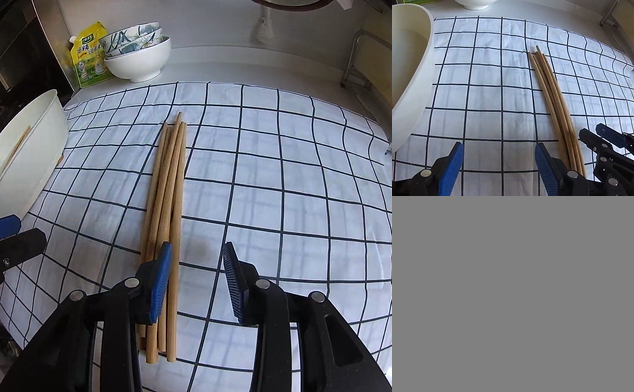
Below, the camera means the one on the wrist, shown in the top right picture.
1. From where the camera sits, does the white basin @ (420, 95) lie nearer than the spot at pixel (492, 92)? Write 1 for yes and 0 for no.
1
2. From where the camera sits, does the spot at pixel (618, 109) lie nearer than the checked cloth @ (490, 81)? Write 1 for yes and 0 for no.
0
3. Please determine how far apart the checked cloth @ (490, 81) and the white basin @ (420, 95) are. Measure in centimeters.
10.7 centimeters
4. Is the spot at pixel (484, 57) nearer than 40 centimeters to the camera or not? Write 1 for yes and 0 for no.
1
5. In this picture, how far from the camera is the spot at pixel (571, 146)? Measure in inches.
7.2 inches
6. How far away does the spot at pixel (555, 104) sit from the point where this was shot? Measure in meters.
0.212 meters
